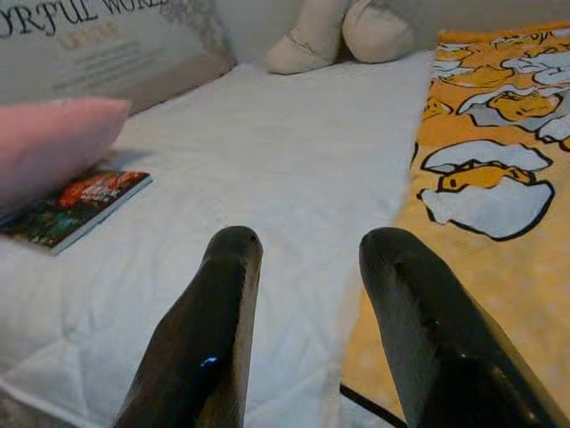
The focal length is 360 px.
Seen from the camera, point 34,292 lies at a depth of forty-one centimetres.
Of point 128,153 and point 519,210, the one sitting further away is point 128,153.
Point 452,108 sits sixty-two centimetres from the camera.
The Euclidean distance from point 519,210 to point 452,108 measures thirty-four centimetres.
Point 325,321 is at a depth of thirty centimetres.
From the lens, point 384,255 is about nine centimetres away.
